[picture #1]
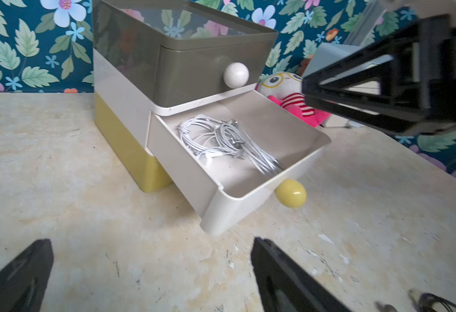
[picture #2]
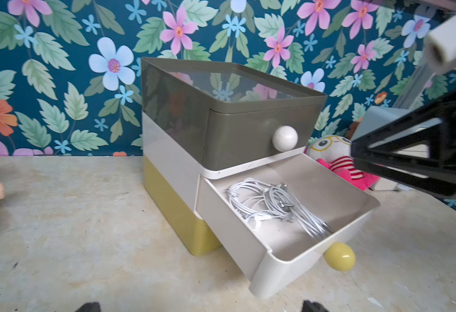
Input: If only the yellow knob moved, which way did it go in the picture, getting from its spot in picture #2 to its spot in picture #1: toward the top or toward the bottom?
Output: toward the top
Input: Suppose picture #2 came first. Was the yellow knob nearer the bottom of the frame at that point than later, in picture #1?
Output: yes
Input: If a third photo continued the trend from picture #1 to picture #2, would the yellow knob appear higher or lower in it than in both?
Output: lower
